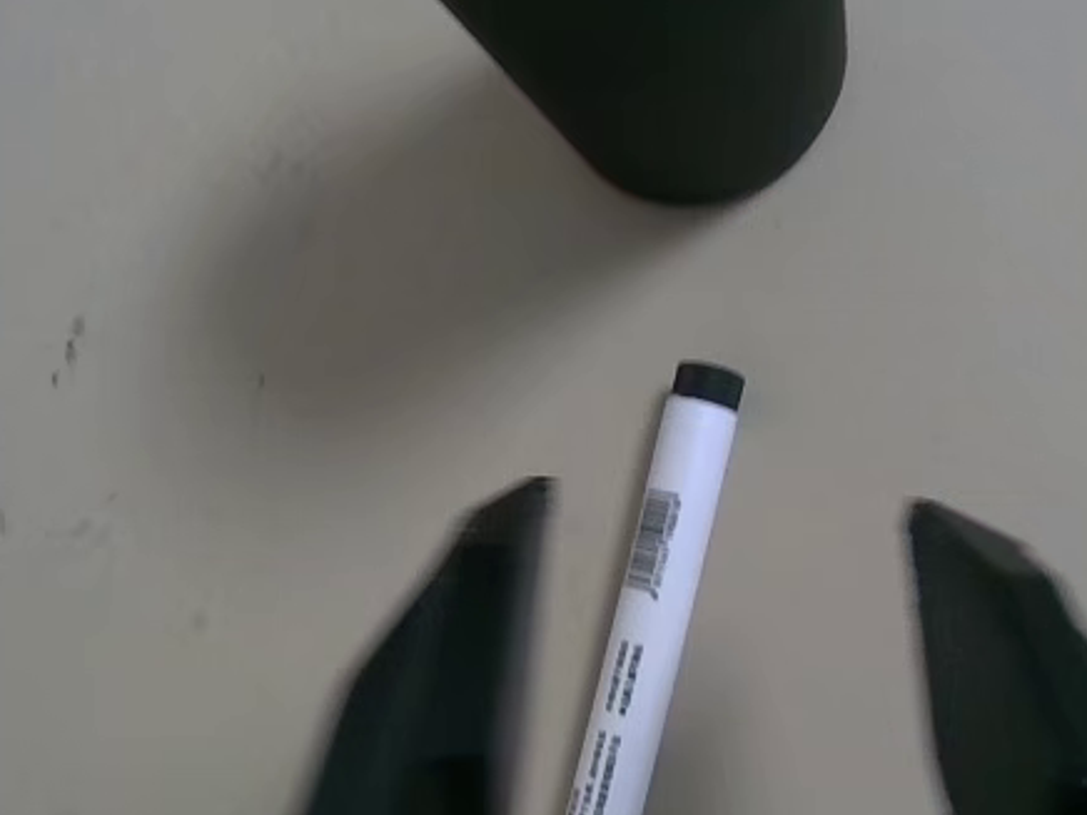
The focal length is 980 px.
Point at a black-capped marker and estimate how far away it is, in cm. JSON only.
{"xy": [644, 669], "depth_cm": 18.1}
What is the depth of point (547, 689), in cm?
19.2
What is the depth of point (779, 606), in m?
0.183
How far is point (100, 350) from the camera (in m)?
0.238
